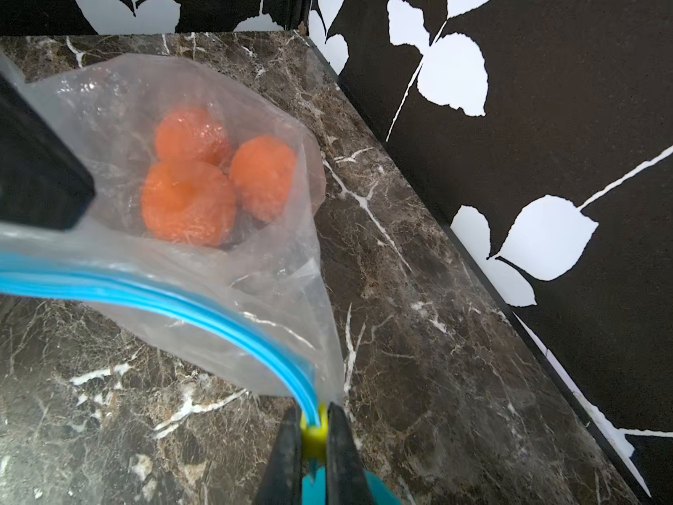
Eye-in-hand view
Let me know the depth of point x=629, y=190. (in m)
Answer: 0.270
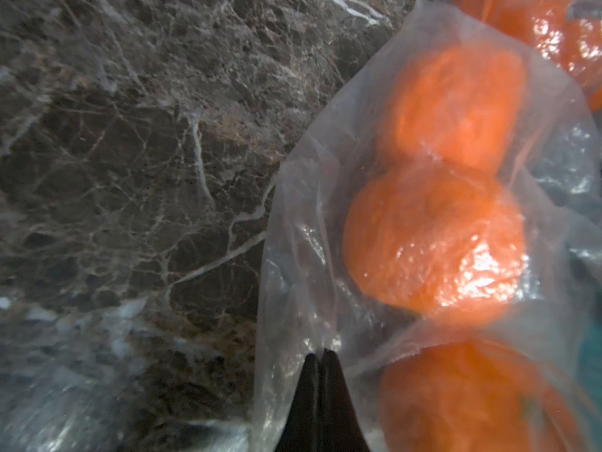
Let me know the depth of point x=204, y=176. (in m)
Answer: 0.115
